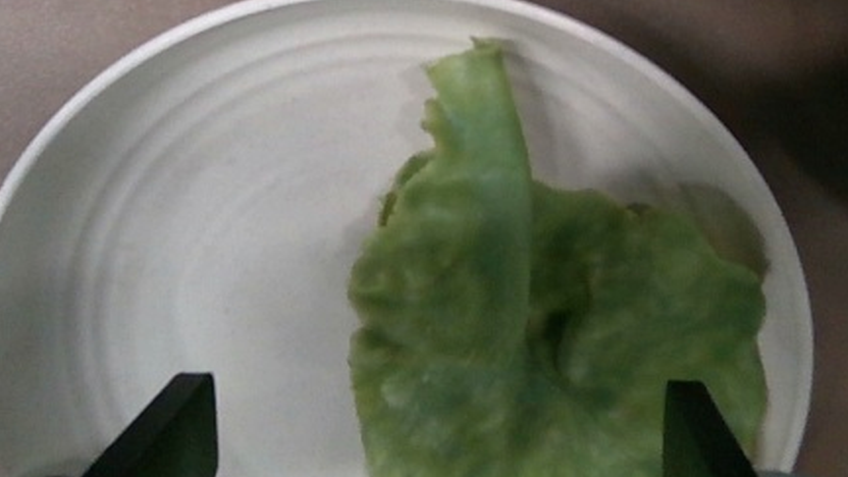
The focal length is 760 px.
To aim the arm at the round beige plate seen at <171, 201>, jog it 7 cm to the left and 4 cm up.
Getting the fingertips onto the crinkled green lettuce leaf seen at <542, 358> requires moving 2 cm to the right, 0 cm up and 3 cm forward.
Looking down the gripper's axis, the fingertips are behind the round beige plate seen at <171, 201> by 2 cm.
